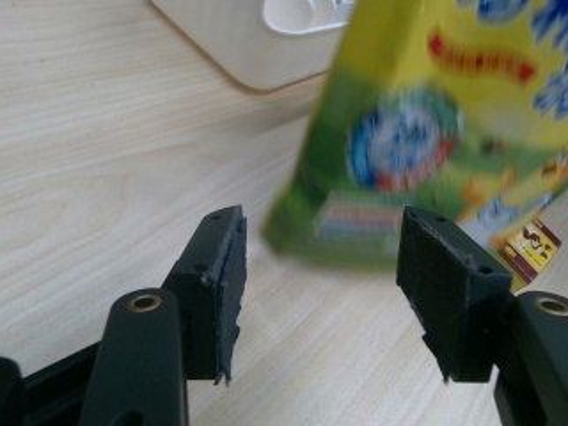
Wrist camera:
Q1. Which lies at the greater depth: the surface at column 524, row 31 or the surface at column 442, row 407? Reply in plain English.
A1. The surface at column 442, row 407 is more distant.

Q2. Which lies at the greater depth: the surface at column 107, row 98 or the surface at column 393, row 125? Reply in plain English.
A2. The surface at column 107, row 98 is more distant.

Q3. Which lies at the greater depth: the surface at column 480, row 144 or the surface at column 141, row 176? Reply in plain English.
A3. The surface at column 141, row 176 is more distant.

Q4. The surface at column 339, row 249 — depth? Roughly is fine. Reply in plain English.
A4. Depth: 17 centimeters.

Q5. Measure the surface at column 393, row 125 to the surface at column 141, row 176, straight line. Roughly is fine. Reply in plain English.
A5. I'd say 12 centimeters.

